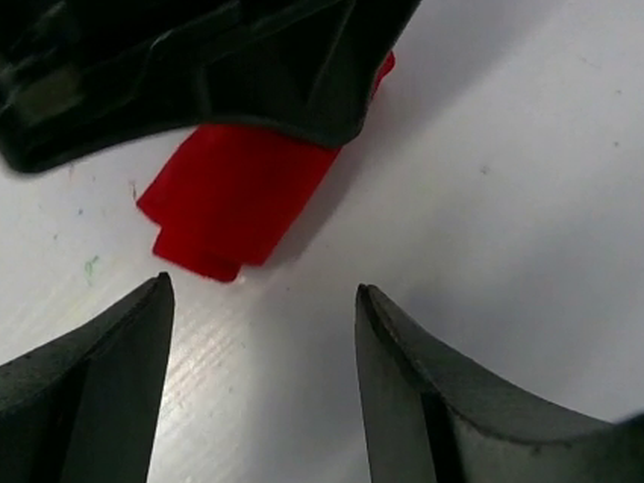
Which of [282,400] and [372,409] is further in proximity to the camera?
[282,400]

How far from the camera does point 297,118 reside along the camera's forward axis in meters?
0.163

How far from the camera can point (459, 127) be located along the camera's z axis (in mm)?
211

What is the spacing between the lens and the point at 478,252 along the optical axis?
0.670 feet

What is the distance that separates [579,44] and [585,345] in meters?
0.105

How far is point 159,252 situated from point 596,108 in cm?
15.6

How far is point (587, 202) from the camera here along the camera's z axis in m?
0.205

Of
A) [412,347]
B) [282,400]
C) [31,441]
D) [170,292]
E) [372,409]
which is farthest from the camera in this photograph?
[282,400]

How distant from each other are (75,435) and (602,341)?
6.72 inches

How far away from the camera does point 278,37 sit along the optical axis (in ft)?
0.441

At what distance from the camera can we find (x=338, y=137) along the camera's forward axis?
0.185 meters

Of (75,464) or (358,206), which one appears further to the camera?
(358,206)

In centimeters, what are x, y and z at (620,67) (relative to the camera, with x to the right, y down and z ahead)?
(10.4, -6.1, 21.1)

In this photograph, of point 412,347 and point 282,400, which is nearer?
point 412,347

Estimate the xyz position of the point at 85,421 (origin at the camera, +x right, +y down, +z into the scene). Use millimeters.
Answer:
(-35, 27, 86)

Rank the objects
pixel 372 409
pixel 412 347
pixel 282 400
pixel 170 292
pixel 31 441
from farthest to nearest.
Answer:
pixel 282 400 → pixel 170 292 → pixel 372 409 → pixel 412 347 → pixel 31 441

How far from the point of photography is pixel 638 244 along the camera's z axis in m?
0.202

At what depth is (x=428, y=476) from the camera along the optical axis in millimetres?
76

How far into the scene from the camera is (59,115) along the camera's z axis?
0.094 m

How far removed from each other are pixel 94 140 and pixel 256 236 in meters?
0.081

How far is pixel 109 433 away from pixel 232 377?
106 mm

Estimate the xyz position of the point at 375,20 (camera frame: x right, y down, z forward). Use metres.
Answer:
(0.013, -0.056, 0.150)

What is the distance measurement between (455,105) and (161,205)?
0.109 meters
